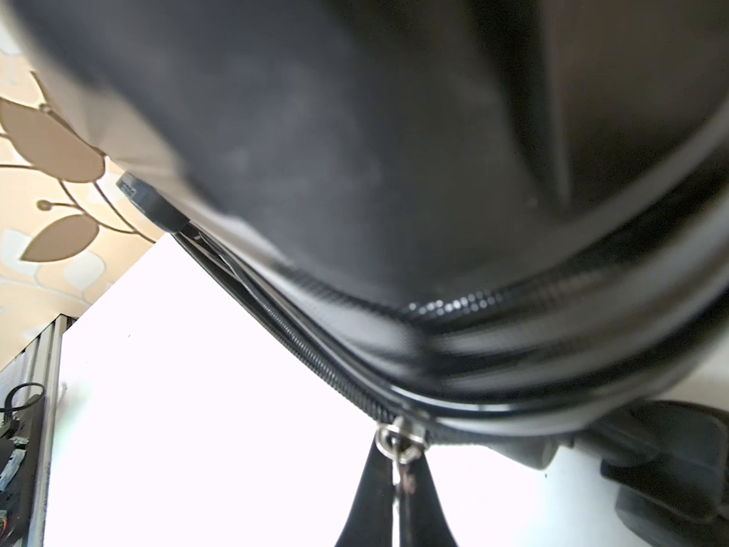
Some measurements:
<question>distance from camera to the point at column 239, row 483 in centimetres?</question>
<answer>Approx. 22.7 centimetres.</answer>
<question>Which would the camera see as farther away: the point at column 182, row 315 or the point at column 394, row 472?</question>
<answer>The point at column 182, row 315.</answer>
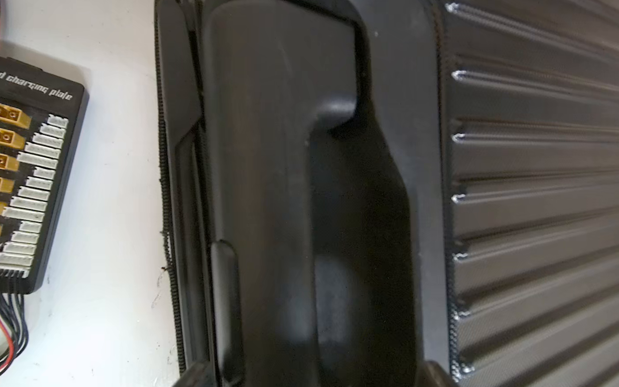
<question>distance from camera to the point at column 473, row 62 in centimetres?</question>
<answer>Approx. 11.0 centimetres.</answer>
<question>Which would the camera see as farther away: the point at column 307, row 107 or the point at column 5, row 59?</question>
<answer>The point at column 5, row 59.</answer>
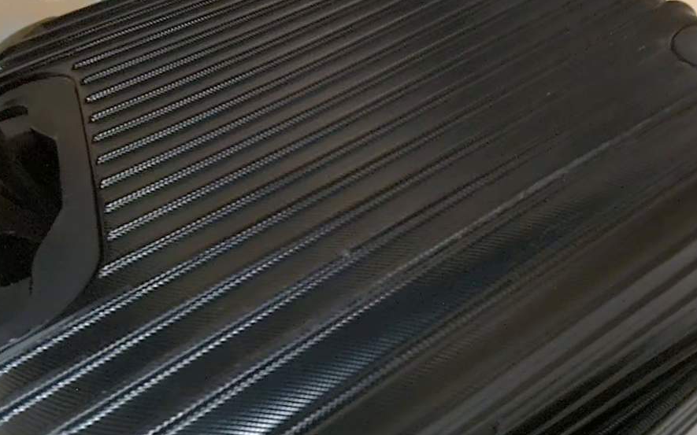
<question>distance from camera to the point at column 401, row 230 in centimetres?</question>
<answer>Approx. 17.6 centimetres.</answer>
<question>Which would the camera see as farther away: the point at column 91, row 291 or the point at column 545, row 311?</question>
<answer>The point at column 91, row 291.</answer>
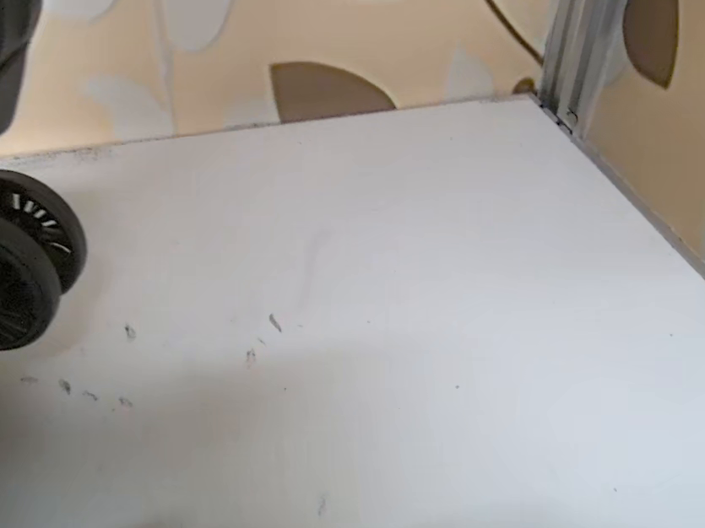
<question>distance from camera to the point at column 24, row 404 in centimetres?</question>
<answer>Approx. 24.2 centimetres.</answer>
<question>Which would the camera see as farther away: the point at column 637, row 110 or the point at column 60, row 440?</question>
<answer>The point at column 637, row 110.</answer>
